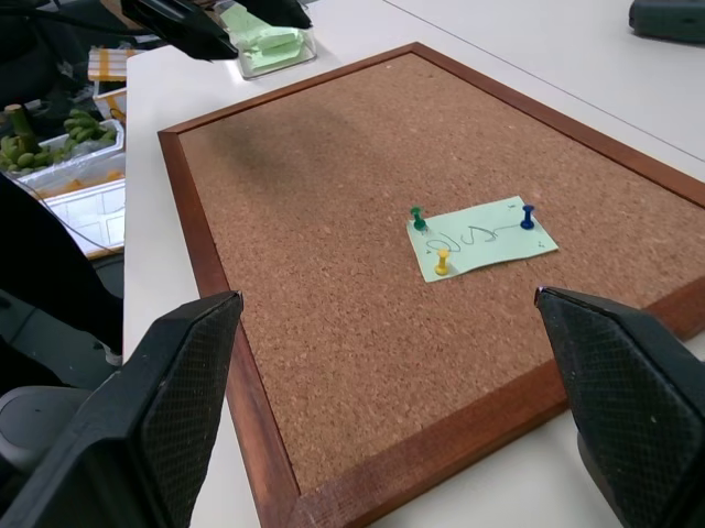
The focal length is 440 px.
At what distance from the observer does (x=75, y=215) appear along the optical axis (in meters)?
1.384

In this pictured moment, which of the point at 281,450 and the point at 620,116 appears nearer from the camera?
the point at 281,450

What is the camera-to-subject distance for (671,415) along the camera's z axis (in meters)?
0.061

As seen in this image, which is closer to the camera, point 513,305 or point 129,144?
point 513,305

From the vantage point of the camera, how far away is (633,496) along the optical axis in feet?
0.224

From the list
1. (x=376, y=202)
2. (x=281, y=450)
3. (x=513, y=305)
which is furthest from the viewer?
(x=376, y=202)

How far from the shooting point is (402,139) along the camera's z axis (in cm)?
33.9

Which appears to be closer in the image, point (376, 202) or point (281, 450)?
point (281, 450)

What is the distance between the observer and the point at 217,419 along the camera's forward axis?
8.5 cm

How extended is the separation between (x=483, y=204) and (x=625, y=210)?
0.260ft

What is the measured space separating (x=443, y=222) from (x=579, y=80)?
0.233 meters

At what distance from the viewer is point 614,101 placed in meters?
0.348

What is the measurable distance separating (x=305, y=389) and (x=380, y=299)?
0.202ft

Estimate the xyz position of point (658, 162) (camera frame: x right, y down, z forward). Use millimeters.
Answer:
(195, -64, 270)

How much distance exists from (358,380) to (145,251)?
194 millimetres

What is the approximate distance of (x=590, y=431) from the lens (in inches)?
3.18

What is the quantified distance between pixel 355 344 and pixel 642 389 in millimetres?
154

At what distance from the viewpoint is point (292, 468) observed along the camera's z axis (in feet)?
0.576

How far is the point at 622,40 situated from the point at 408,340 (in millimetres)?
412

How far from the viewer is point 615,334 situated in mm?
74

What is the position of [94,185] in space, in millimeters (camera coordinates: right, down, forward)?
(-869, -272, 1472)

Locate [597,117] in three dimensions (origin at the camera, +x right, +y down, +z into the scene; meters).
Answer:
(0.196, -0.116, 0.338)

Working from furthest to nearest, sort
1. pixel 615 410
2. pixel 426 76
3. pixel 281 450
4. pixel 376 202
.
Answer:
pixel 426 76 → pixel 376 202 → pixel 281 450 → pixel 615 410
